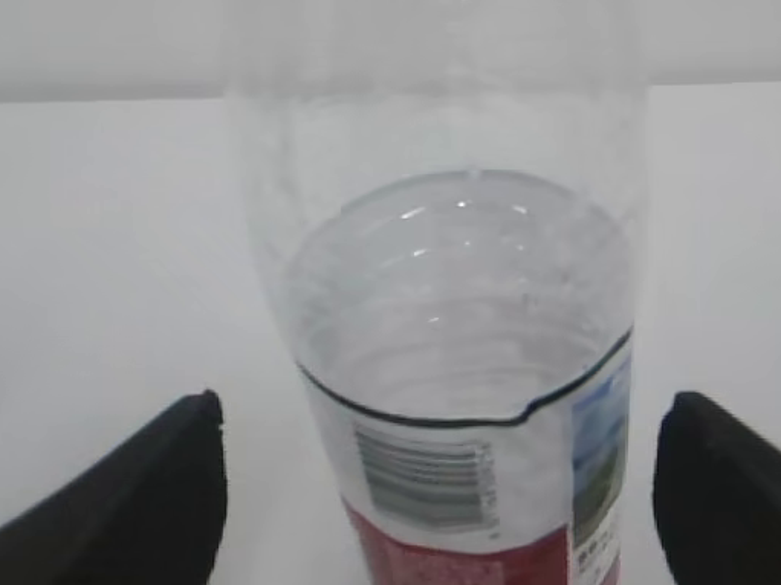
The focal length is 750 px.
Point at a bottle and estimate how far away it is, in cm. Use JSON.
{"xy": [436, 78], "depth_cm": 44.1}
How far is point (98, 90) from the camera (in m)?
0.477
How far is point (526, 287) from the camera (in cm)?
29.4
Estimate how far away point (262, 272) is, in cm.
32.4
